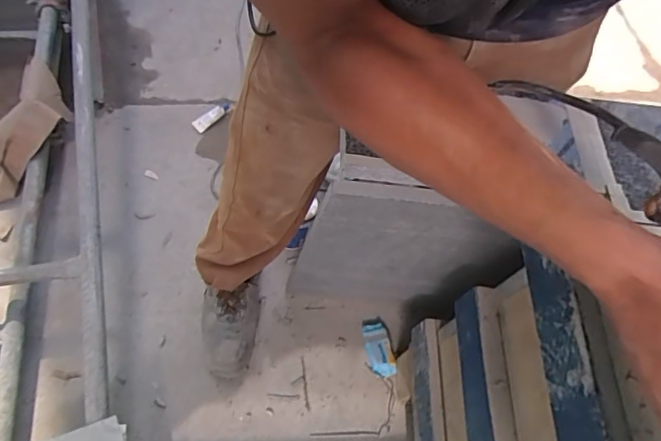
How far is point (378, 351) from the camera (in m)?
1.054
